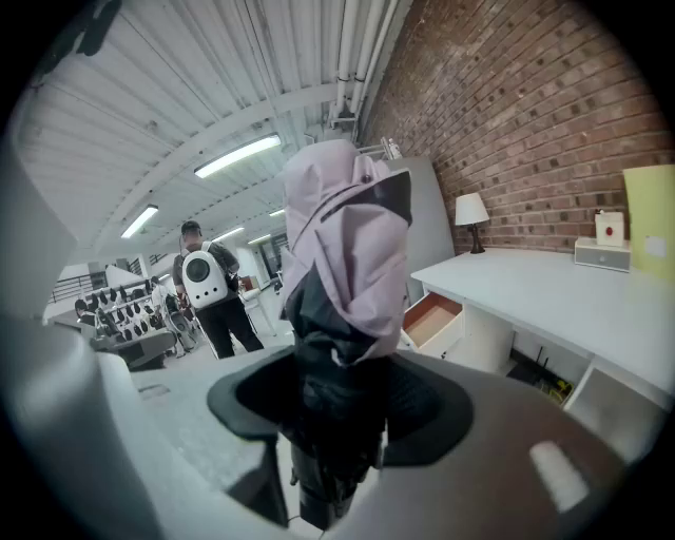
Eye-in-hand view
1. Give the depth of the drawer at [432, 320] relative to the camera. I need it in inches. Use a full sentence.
The drawer at [432, 320] sits 32.3 inches from the camera.
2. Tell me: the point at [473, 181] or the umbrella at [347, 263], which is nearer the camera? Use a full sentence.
Of the point at [473, 181] and the umbrella at [347, 263], the shallower in depth is the umbrella at [347, 263].
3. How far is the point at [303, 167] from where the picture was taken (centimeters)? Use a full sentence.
The distance from the camera to the point at [303, 167] is 7.9 centimeters.
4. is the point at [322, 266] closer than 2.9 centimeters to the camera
Nope.
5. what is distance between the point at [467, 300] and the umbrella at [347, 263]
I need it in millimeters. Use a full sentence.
The point at [467, 300] and the umbrella at [347, 263] are 629 millimeters apart.
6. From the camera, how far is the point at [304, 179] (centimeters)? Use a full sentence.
Looking through the camera, the point at [304, 179] is about 7.7 centimeters away.
